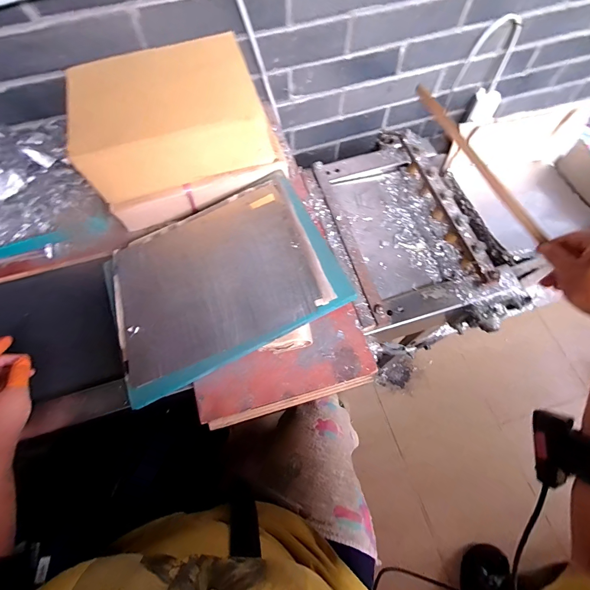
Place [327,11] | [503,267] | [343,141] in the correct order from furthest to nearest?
[343,141] → [327,11] → [503,267]

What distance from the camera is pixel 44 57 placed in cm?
47.5

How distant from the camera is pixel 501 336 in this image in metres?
1.047

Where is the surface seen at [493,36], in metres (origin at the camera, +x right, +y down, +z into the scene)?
(0.398, -0.519, 0.647)

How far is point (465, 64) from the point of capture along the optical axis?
671mm

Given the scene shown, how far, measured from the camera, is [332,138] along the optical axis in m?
0.772

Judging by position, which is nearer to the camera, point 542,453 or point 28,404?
point 542,453

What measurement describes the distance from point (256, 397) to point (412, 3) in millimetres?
692

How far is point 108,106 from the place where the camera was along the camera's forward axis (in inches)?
18.07

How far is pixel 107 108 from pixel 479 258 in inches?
22.28

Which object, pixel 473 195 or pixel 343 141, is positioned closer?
pixel 473 195

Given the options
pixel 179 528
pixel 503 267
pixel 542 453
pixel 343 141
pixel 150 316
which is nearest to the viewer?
pixel 542 453

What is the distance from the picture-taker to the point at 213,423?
40.0cm

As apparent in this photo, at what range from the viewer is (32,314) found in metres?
0.493

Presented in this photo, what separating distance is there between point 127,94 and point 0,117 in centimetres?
22.4

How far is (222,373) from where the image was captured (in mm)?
420

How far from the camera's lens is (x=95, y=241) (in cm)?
50.3

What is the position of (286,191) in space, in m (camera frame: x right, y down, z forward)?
(-0.011, -0.148, 0.461)

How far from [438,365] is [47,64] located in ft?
3.670

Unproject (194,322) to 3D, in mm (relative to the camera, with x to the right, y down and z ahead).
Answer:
(-129, 35, 413)

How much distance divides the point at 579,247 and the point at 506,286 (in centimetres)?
13.4

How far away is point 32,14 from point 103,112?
0.435 ft

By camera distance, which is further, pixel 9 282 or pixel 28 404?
pixel 9 282
